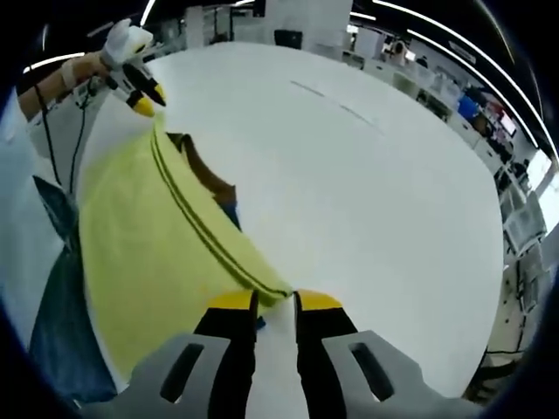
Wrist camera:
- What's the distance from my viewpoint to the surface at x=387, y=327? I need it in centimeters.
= 12.4
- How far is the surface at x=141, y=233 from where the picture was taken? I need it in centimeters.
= 15.5
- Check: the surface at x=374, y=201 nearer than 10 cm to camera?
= nope
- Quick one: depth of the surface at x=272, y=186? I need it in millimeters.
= 206
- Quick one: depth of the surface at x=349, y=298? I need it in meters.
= 0.143
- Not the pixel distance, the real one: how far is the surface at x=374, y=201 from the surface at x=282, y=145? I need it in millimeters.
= 145
